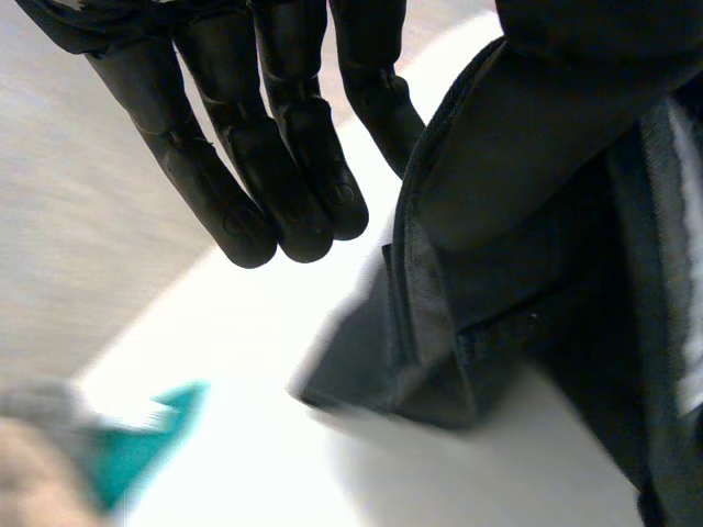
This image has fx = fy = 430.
Is the spot at pixel (186, 265) located more distant from the camera compared to the spot at pixel (240, 411)? Answer yes or no. -> Yes.
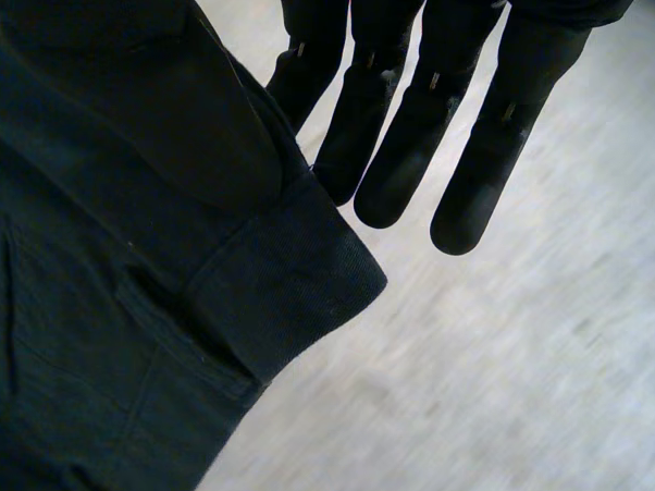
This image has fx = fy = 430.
Is the spot at pixel (622, 159) located more distant from the camera compared to the spot at pixel (383, 461)? Answer yes or no. -> Yes.
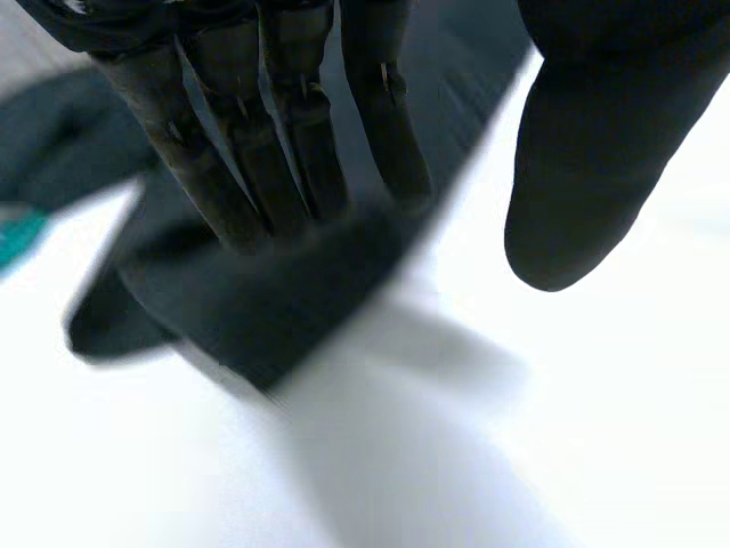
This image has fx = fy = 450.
Is the spot at pixel (23, 77) located more distant from the camera compared to the spot at pixel (50, 292)? Answer yes or no. -> Yes.
